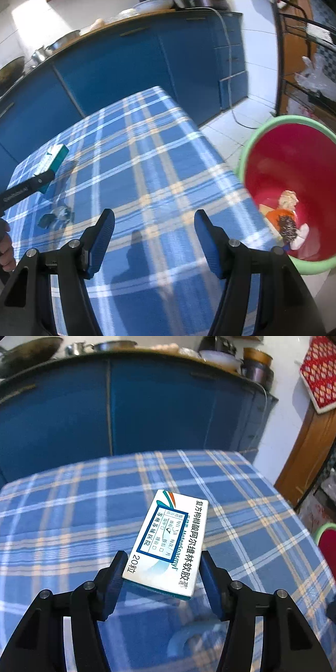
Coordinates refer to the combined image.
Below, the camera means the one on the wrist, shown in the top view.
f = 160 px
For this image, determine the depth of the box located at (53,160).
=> 20.6 centimetres
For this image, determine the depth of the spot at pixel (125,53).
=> 52.7 centimetres
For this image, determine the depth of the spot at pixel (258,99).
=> 112.2 centimetres
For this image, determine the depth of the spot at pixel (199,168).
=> 17.9 centimetres
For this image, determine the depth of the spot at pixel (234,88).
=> 104.1 centimetres
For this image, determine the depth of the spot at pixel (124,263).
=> 13.0 centimetres
